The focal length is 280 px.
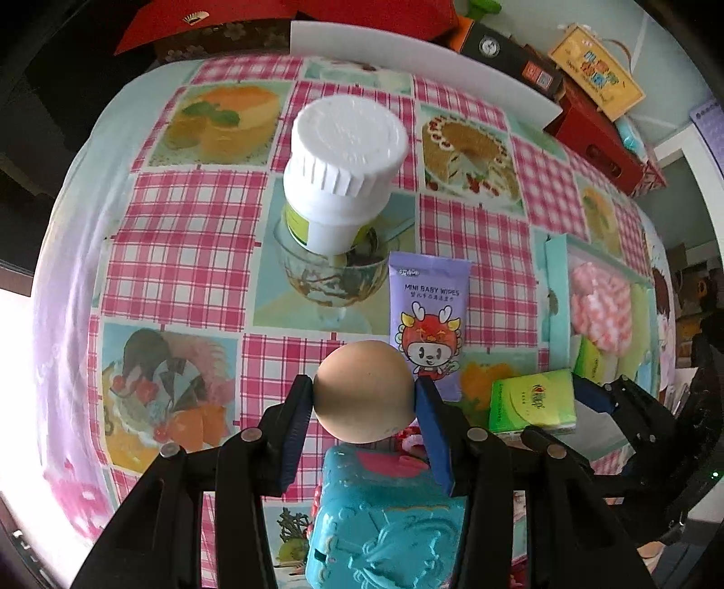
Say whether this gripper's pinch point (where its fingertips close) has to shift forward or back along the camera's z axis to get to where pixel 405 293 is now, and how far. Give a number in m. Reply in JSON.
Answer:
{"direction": "forward", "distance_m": 0.088}

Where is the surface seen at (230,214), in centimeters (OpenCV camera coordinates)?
(-11.1, -8.2, 20.9)

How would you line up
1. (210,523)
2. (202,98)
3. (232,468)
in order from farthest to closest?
(202,98) → (210,523) → (232,468)

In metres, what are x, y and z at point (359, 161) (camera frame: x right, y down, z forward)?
(-0.001, -0.078, 0.129)

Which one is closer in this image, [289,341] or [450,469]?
[450,469]

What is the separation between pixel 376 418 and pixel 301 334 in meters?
0.12

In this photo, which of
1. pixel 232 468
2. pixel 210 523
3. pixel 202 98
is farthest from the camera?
pixel 202 98

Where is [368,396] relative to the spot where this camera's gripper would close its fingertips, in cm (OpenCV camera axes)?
(0.3, 0.0, -2.1)

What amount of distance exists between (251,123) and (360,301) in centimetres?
21.6

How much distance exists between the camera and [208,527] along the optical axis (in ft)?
0.55

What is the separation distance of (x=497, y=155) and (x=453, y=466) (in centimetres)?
33.4

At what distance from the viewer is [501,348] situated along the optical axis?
0.23m

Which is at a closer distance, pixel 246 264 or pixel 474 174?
pixel 246 264

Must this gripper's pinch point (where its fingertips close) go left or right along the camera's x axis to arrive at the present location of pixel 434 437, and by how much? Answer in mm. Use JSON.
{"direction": "right", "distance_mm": 25}

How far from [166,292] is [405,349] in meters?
0.20

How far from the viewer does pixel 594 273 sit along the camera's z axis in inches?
8.58

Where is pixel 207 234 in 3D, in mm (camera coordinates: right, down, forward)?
(-129, -65, 203)

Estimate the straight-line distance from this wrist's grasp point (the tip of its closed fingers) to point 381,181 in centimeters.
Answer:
10.5

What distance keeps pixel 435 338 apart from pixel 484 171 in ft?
0.65

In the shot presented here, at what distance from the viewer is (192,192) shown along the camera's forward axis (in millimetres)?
203

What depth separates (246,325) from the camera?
20.3 cm

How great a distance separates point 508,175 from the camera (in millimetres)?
265

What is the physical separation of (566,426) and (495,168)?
27.3cm

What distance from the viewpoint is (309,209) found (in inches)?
6.34

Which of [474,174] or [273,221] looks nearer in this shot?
[273,221]

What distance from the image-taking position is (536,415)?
0.17 metres

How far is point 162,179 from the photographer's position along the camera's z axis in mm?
198
